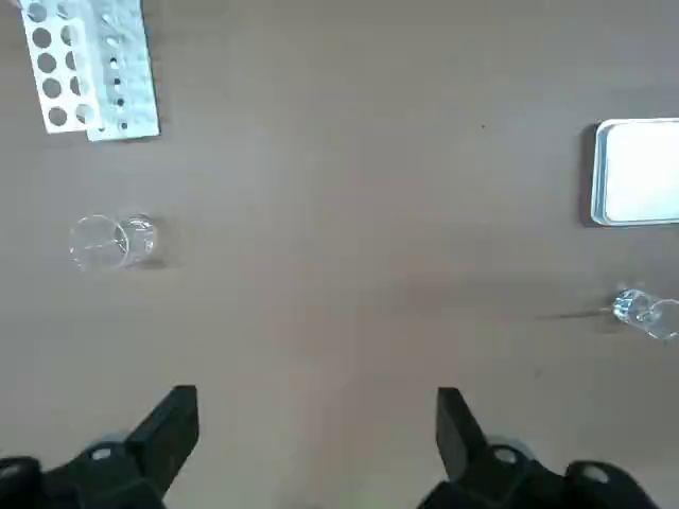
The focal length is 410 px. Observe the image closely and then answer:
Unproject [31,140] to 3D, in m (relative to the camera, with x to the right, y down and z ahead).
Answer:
(-0.454, -0.176, 0.597)

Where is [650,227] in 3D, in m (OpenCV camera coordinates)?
(0.470, -0.050, 0.619)

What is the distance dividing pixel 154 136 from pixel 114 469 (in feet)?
1.957

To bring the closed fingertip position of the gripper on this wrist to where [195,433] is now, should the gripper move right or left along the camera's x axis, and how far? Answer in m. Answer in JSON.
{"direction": "left", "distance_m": 0.042}

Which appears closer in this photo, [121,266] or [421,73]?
[421,73]

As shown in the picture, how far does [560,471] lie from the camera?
0.685 meters

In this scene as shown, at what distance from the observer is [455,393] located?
12.8 centimetres

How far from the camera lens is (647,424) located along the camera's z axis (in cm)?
67.2

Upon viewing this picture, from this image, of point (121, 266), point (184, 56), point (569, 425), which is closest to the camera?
point (184, 56)

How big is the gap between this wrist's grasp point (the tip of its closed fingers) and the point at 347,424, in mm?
560

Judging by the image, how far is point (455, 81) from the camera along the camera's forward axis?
0.585 meters

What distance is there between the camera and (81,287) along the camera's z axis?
0.633m

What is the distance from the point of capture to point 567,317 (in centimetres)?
64.2

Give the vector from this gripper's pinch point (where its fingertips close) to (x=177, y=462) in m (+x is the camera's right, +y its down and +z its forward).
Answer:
(-0.041, 0.011, -0.032)

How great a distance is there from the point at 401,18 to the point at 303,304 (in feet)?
1.432

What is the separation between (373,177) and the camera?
0.607 m

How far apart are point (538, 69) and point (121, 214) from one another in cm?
64.5

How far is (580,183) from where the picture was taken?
0.609m

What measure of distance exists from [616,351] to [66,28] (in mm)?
899

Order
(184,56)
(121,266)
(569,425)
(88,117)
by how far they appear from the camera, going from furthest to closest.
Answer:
(569,425)
(121,266)
(184,56)
(88,117)

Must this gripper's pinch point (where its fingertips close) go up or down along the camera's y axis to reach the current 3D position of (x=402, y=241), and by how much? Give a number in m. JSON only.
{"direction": "up", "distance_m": 0.080}

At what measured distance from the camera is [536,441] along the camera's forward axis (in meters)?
0.677

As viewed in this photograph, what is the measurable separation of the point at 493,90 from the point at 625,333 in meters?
0.432

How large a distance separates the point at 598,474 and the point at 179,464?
113 mm

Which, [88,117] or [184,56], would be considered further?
[184,56]

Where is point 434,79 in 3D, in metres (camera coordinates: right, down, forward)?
(0.133, -0.259, 0.584)

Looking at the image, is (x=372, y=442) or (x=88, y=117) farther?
(x=372, y=442)
